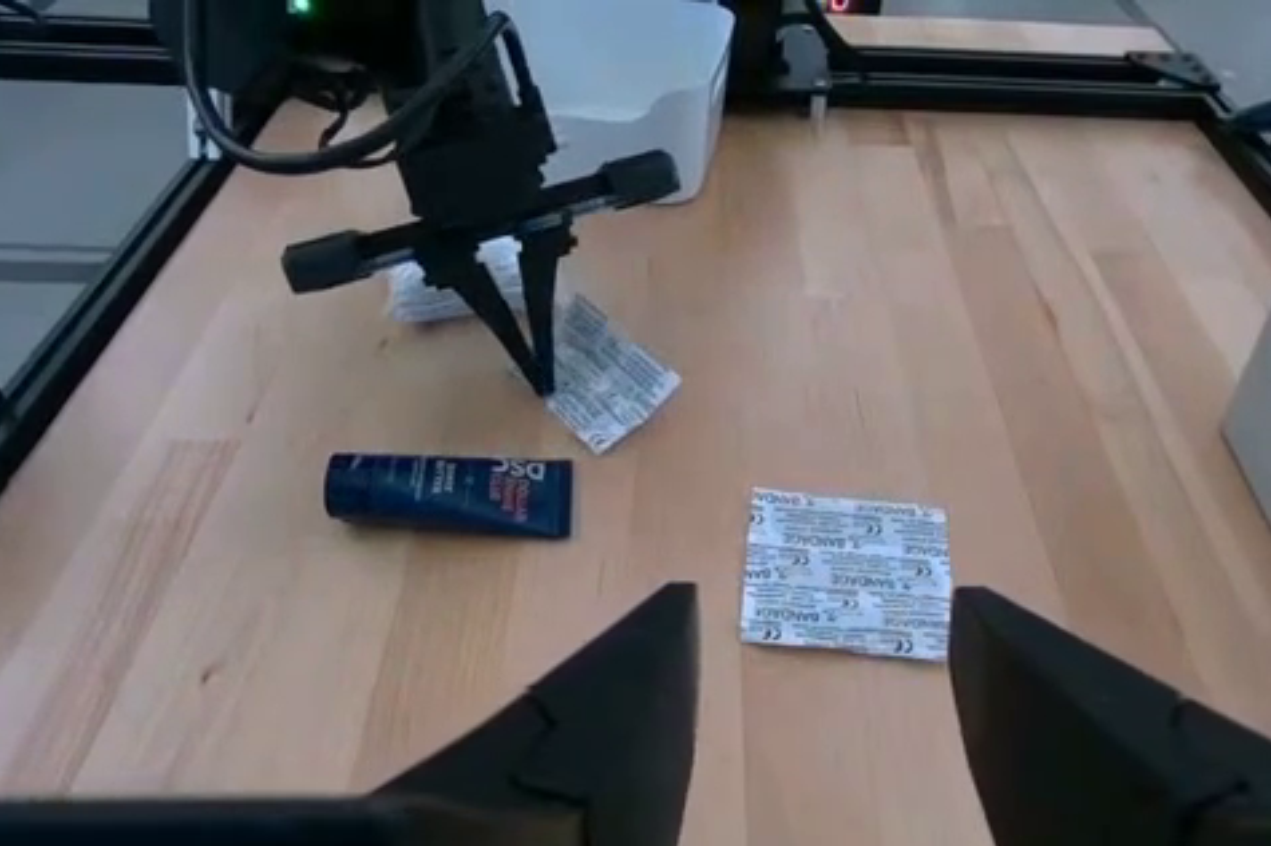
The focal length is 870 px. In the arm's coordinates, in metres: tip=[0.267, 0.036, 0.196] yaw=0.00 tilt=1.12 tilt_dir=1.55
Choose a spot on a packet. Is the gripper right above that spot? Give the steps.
Packet: pixel (619, 378)
Going straight down, the gripper lands: below the picture
Gap right in the picture ≈ -0.073 m
Gap up in the picture ≈ 0.286 m
Picture right, in the arm's axes = (cos(yaw), sin(yaw)) = (cos(0.00), sin(0.00)) = (1.000, 0.000)
Picture up, in the arm's axes = (-sin(yaw), cos(yaw)) = (0.000, 1.000)
Move = gap right · picture right + gap up · picture up = -0.073 · (1.000, 0.000) + 0.286 · (0.000, 1.000) = (-0.073, 0.286) m
Goal = tip + move = (0.267, 0.036) + (-0.073, 0.286) = (0.194, 0.322) m
Distance to move = √((-0.073)² + 0.286²) = 0.295 m
Lined up (within 0.02 m)? 0.295 ≥ 0.02, so no
